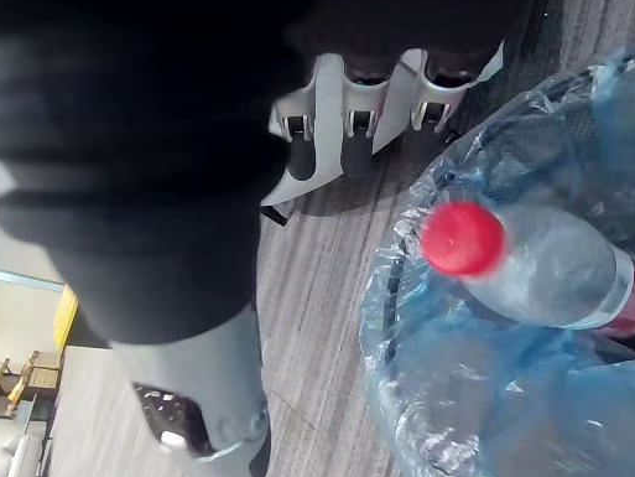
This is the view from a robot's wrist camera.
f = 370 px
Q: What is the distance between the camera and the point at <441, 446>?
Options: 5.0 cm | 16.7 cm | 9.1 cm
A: 16.7 cm
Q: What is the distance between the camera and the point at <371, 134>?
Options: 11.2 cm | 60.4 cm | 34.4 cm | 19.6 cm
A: 19.6 cm
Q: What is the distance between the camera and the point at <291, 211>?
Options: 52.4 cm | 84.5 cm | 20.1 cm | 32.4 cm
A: 84.5 cm
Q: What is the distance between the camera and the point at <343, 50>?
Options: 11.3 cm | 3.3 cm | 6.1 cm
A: 6.1 cm
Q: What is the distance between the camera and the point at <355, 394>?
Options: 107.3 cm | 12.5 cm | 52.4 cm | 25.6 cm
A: 52.4 cm
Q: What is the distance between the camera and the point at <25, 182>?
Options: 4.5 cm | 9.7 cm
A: 4.5 cm
